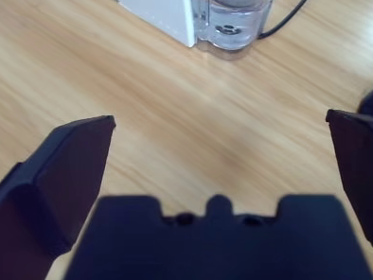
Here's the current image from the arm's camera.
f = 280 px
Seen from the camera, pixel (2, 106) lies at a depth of 37.4 centimeters.
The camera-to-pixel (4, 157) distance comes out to 35.7 centimeters.
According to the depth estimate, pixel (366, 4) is 37.4 centimeters from the camera.
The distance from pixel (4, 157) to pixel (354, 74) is 44.7 centimeters.
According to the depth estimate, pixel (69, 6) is 40.7 centimeters from the camera.
